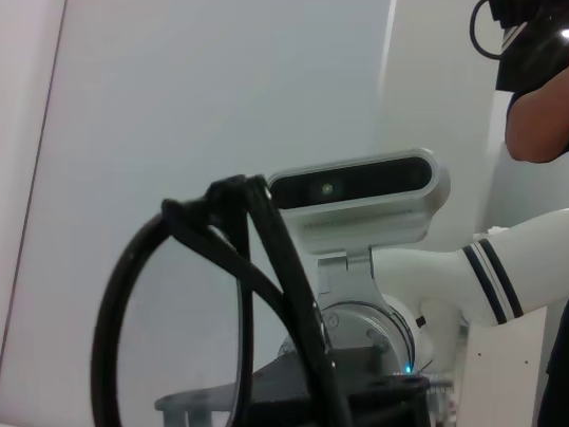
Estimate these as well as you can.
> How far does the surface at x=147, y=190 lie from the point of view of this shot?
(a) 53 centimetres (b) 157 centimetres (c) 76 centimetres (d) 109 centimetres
(c) 76 centimetres
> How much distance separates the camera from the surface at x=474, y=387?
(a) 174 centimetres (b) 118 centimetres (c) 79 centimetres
(a) 174 centimetres
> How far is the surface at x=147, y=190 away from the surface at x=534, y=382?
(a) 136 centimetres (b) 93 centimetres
(a) 136 centimetres
